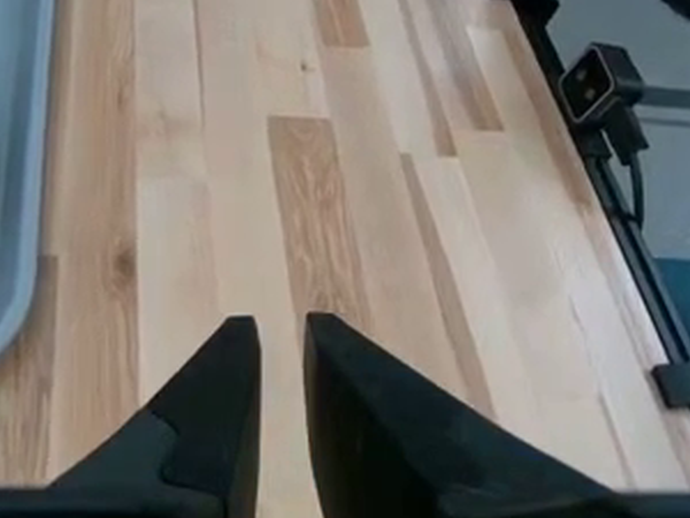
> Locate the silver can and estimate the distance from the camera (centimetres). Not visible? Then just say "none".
none
> How much farther off is the surface at [663, 35] than the surface at [394, 203] (centimetres)?
187.6cm more distance.
> How far off is the surface at [497, 217] from whoever took this picture (centimetres)?
51.5cm from the camera.
> Point to the tray, then give the depth in centimetres. Not visible? Then just say "none".
[14, 143], 41.7cm
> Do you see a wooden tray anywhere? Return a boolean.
false
